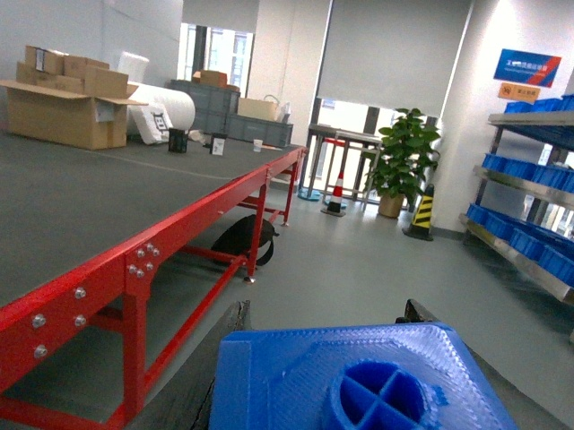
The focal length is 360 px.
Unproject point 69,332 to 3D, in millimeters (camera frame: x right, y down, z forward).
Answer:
(-389, 189, 618)

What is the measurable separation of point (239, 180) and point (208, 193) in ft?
1.161

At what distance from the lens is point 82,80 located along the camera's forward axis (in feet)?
5.456

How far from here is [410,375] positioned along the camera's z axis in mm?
60

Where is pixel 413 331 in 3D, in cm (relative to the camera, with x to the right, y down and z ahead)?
(2.3, 2.1, 7.0)

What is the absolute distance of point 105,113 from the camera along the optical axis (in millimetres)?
1747

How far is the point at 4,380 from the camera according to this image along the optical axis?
0.493m

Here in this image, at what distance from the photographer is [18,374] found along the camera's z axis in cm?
50.9

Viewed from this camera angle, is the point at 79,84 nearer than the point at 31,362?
No

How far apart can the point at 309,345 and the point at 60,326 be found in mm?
668

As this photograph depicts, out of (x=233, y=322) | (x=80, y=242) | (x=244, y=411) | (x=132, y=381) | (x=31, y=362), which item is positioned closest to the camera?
(x=244, y=411)

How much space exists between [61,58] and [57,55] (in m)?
0.019

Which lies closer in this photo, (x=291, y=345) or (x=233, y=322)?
(x=291, y=345)

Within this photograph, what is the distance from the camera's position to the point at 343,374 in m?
0.060

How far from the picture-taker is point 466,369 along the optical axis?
6.4 cm

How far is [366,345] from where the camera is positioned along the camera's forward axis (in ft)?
0.221

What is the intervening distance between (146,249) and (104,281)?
156mm

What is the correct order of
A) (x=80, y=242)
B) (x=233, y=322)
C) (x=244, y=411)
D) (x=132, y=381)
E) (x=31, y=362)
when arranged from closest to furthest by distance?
1. (x=244, y=411)
2. (x=233, y=322)
3. (x=31, y=362)
4. (x=80, y=242)
5. (x=132, y=381)

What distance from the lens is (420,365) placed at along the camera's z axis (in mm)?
65

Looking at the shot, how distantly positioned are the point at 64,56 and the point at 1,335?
64.15 inches

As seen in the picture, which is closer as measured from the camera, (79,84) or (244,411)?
(244,411)

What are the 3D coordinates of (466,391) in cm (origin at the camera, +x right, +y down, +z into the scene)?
(2.9, 2.9, 6.1)
